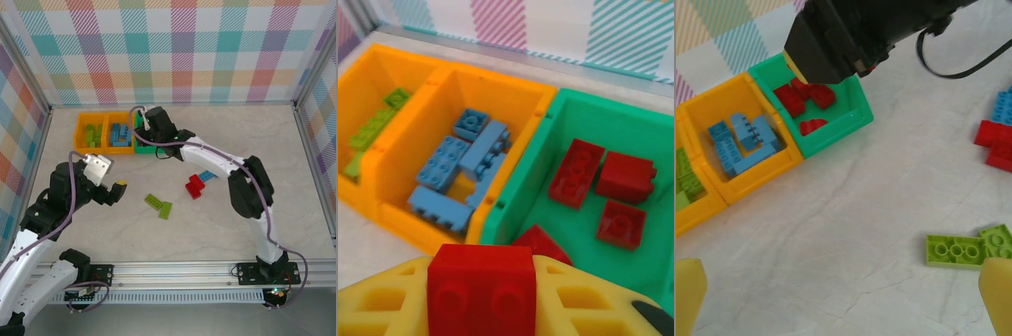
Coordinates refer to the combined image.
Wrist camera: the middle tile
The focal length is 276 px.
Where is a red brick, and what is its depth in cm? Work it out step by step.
Position in the image: (480, 277)
Edges: (427, 290), (535, 290)
Size in the image = 535 − 427 = 108 px
Physical size ≈ 2.7 cm
Distance from the camera = focal length × physical size / size in the image = 276 × 2.7 / 108 = 6.9 cm
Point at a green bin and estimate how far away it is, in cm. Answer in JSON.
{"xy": [610, 105], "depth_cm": 22.5}
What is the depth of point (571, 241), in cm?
24.8
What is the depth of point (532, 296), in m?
0.066
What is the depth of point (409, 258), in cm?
27.6
